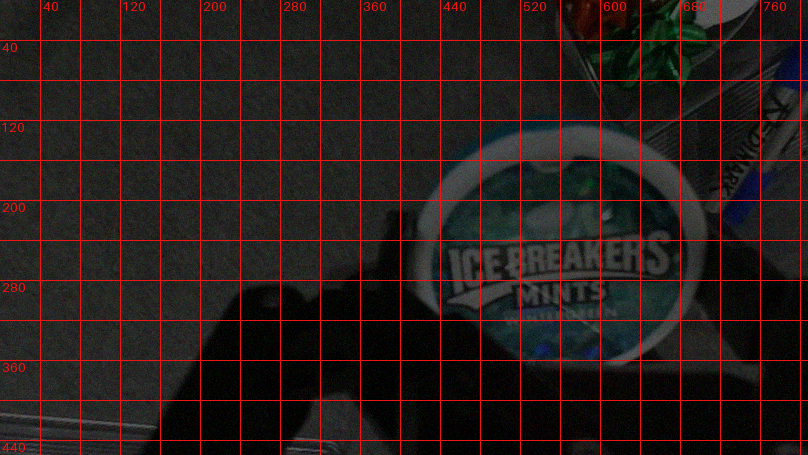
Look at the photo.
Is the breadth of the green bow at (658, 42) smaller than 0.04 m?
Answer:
No
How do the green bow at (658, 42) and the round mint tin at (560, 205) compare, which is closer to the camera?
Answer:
The round mint tin
